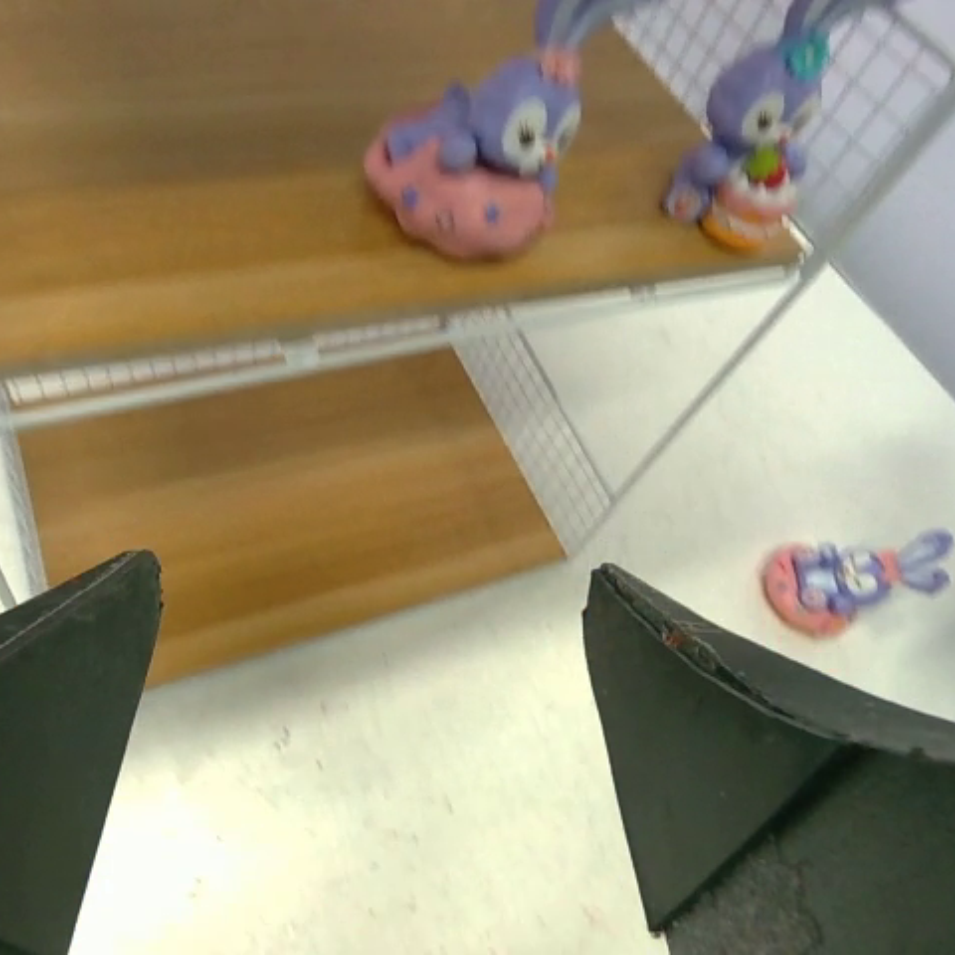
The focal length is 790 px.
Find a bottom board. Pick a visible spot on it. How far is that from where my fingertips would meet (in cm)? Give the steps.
Where the fingertips would meet: at (369, 576), depth ~ 14.9 cm
Bottom board: at (305, 508), depth ~ 45.6 cm
Ahead = object depth - fingertip depth = 45.6 - 14.9 = 30.7 cm
Right of the fingertips ~ -4.8 cm
Down from the fingertips ~ -0.4 cm
Straight-line distance = sqrt(ahead**2 + right**2 + down**2) = sqrt(30.7**2 + (-4.8)**2 + (-0.4)**2) = 31.1 cm
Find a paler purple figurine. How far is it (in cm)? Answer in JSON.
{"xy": [733, 188], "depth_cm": 26.1}
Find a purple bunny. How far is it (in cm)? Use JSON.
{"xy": [512, 124], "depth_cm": 20.9}
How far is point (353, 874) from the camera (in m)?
0.374
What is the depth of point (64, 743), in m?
0.109
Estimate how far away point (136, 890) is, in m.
0.351
